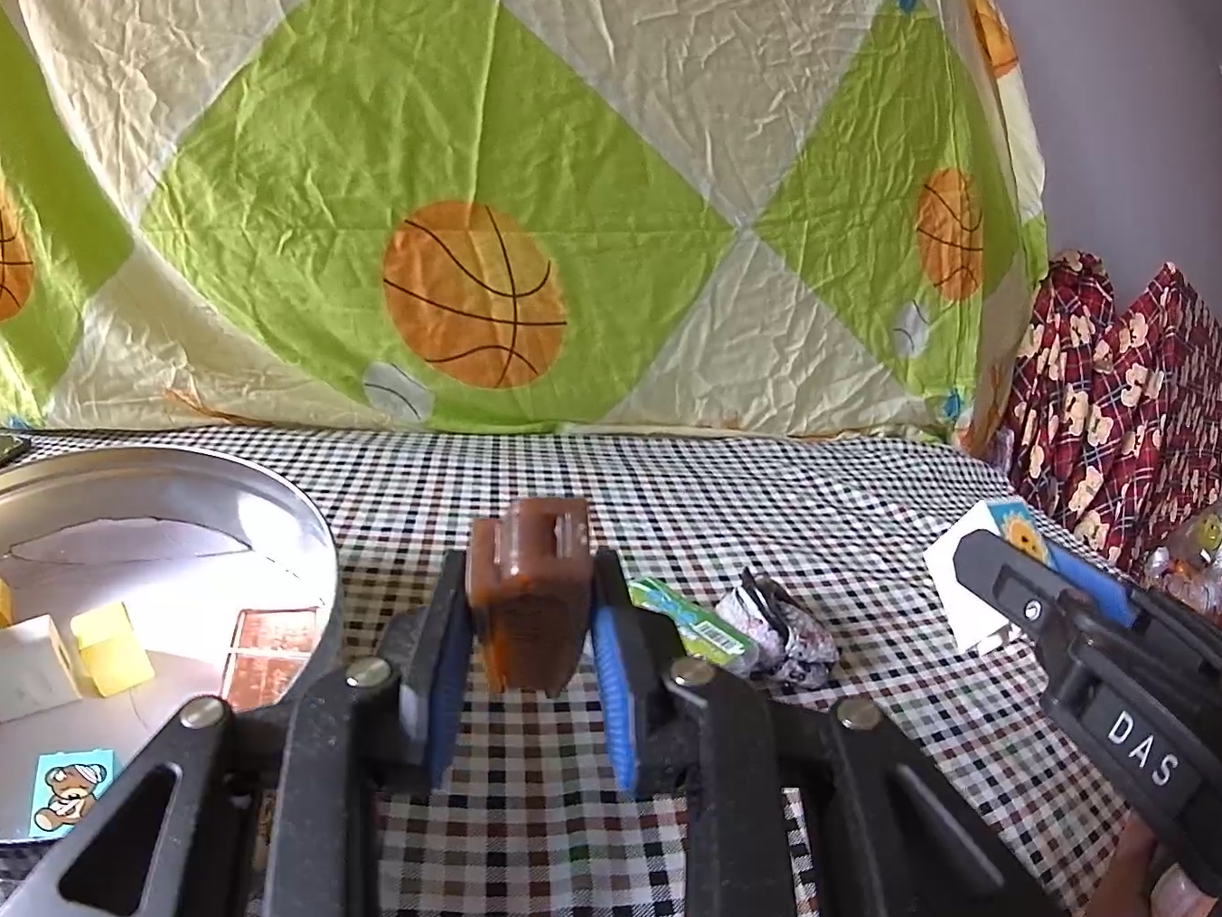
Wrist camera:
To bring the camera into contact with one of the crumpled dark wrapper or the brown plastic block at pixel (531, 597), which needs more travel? the crumpled dark wrapper
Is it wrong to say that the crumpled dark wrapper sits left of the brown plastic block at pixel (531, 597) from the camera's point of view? yes
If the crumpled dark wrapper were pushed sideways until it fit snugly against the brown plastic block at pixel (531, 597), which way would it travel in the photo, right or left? left
